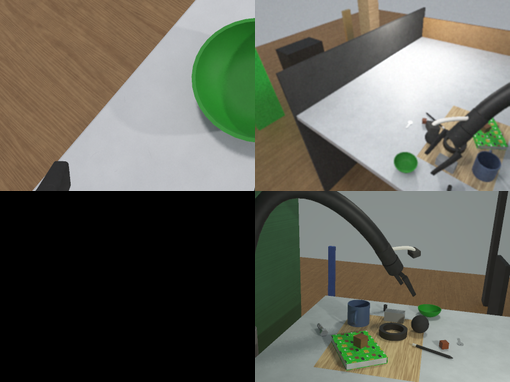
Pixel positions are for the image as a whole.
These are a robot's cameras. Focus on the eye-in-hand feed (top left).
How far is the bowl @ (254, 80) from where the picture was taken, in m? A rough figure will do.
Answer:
0.24m
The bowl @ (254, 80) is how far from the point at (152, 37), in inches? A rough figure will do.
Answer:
40in
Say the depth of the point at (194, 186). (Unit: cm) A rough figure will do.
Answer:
24cm
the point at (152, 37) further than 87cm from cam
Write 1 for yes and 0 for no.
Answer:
1
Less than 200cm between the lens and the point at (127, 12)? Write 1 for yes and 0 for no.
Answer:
1
